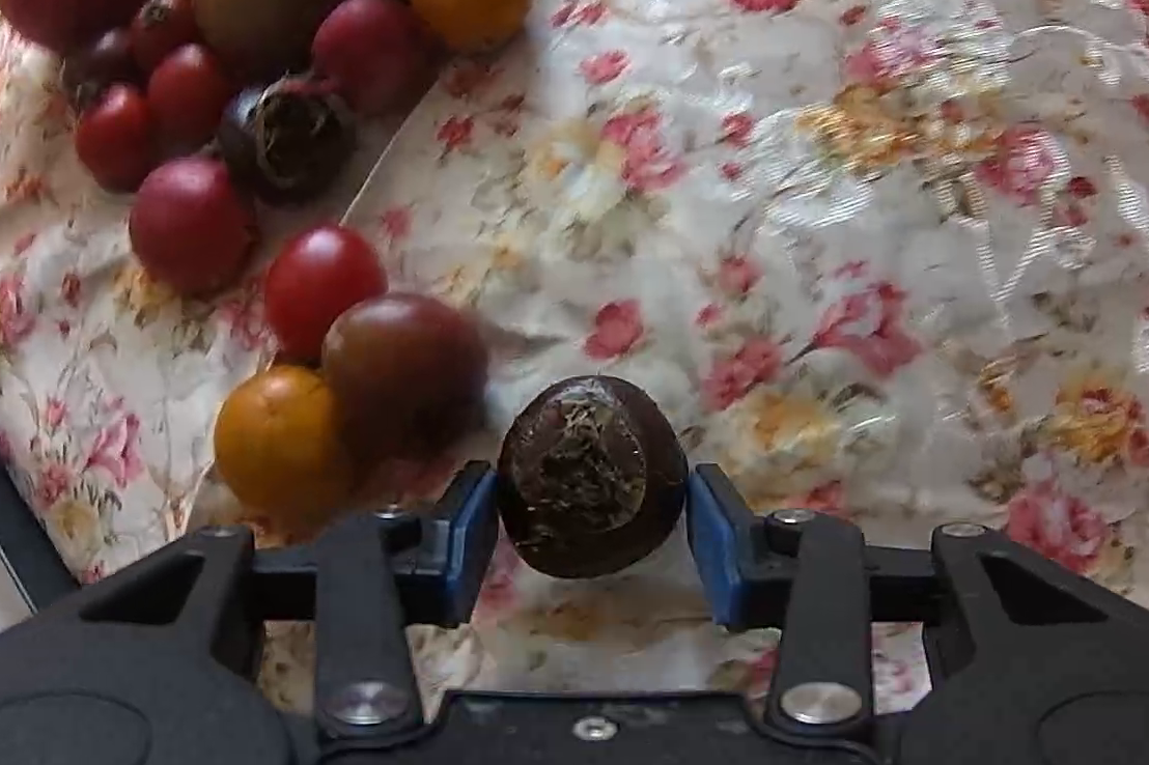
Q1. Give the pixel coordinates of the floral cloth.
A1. (944, 80)

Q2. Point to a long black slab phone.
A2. I don't see a long black slab phone.

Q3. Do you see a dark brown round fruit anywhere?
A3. yes

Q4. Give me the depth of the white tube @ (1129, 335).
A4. The camera can't see the white tube from here.

